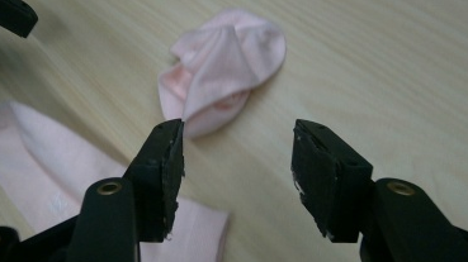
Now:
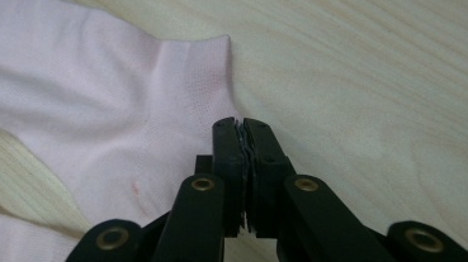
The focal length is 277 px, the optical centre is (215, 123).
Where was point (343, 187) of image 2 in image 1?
hidden
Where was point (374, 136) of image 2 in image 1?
[405, 162]
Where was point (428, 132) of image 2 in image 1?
[443, 163]
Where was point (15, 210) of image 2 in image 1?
hidden
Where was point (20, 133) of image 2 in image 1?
hidden
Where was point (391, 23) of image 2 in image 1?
[417, 88]
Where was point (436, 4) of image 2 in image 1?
[449, 78]
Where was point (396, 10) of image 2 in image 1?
[420, 80]
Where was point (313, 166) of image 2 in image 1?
hidden
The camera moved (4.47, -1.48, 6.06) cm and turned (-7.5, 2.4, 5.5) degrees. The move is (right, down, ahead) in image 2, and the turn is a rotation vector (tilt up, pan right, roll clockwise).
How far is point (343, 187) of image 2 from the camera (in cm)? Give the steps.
Match in image 1: hidden, so can't triangulate
Depth ≈ 11.1 cm
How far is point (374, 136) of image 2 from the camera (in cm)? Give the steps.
Match in image 1: (405, 162)
Lens distortion: small
With the camera's turn undone = (405, 162) rotated by (7.5, -2.4, -5.5) degrees = (388, 108)
Disparity in y = 108 − 136 = -28 px
Pixels from centre = 108 − 123 = -15 px
Depth = (focal length × move down − pixels from centre × move ahead) / disparity = (277 × (-1.48) − (-15) × 6.06) / (-28) = (-409.96 − (-90.9)) / (-28) = -319.06 / (-28) = 11.4 cm
